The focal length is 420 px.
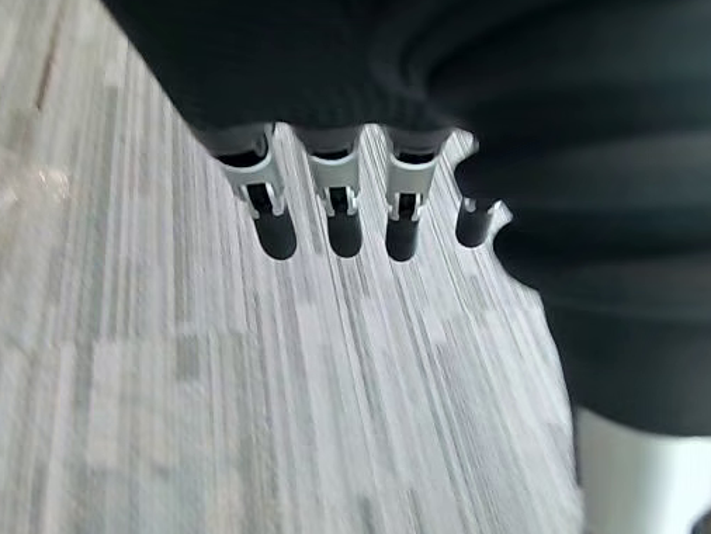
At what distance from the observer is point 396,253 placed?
202mm

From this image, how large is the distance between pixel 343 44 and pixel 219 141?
0.052m

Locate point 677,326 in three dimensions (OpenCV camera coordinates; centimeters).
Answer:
(4.1, 0.8, 5.1)

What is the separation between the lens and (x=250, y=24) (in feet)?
0.211

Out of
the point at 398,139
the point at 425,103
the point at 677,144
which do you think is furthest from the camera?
the point at 398,139

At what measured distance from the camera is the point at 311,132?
0.326ft

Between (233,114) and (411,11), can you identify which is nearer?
(411,11)

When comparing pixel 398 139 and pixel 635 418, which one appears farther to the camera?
pixel 398 139

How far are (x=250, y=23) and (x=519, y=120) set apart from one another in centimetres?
4.0

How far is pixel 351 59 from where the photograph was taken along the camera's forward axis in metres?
0.067

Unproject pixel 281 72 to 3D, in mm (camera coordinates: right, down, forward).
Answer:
(-12, -31, 72)

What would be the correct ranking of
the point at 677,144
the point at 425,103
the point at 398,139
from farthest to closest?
the point at 398,139 > the point at 425,103 > the point at 677,144

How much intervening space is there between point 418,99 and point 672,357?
0.054m

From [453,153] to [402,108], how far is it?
0.741m

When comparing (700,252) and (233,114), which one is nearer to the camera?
(700,252)

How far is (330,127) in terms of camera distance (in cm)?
8.3

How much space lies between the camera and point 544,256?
0.059 metres

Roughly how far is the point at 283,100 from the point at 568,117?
0.158 ft

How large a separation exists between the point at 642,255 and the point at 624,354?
0.055 ft

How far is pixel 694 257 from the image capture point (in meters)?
0.047

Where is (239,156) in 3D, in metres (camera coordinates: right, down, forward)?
(-0.031, -0.030, 0.120)

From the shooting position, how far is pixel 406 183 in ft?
0.516

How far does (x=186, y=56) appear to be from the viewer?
7.1cm
